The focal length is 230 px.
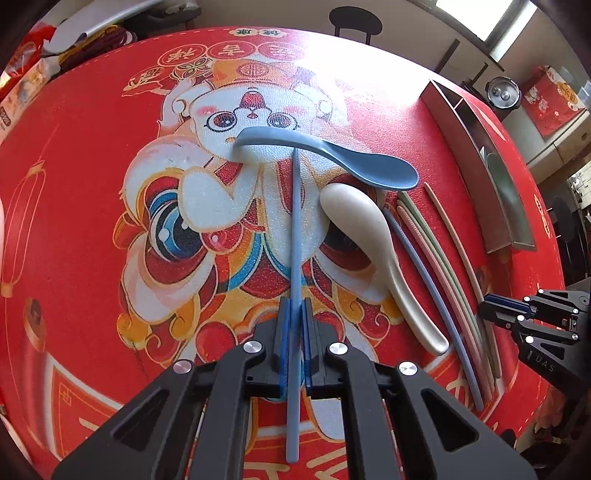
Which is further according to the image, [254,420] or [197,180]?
[197,180]

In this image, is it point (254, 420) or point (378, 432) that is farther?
point (254, 420)

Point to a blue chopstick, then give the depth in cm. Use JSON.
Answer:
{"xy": [296, 229], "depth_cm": 14.9}

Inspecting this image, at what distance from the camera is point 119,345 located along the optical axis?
4.00 inches

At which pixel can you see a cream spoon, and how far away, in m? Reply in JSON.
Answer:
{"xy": [369, 240], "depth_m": 0.142}

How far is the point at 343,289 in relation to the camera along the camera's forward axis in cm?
14.2

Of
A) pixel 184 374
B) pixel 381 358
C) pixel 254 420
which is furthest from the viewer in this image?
pixel 381 358

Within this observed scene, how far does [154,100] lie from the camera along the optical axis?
169mm

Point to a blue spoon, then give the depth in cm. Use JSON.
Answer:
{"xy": [332, 155], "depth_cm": 15.7}

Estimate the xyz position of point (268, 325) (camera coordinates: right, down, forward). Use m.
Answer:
(-0.011, 0.035, 0.096)

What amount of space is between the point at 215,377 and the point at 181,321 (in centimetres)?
6.9

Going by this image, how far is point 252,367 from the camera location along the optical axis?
71 mm

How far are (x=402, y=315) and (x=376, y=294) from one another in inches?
1.05

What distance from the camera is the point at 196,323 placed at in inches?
4.67

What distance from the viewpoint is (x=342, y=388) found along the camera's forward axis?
0.064 meters

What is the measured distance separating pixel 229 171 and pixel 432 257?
0.170 meters

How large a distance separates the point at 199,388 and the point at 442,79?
27.13 inches

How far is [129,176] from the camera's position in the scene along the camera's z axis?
139 mm

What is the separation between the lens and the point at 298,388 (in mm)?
113

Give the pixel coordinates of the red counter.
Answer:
[92, 148]

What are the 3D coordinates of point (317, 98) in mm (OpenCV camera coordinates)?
(26, -157, 205)
